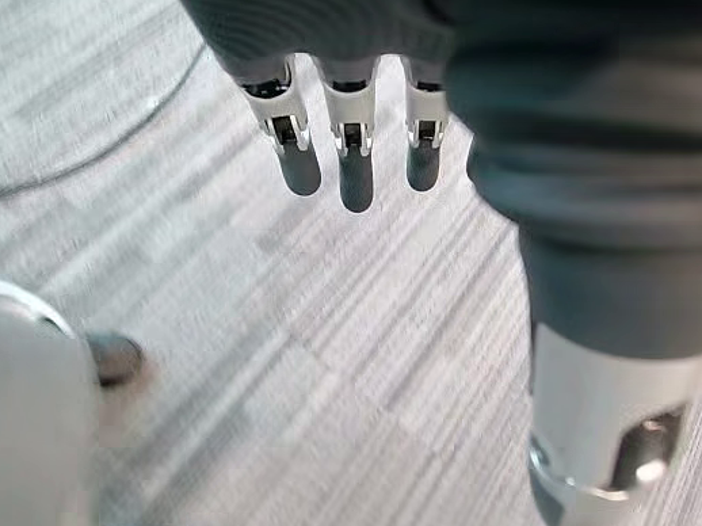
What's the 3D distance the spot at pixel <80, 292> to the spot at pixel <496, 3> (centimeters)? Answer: 54.8 cm.
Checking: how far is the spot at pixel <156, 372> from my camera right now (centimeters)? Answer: 49.1 cm.
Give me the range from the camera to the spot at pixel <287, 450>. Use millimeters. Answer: 523 mm.
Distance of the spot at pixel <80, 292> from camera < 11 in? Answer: Nope.
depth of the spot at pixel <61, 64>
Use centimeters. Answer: 51.3 cm.
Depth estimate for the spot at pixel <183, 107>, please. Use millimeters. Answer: 550 mm.
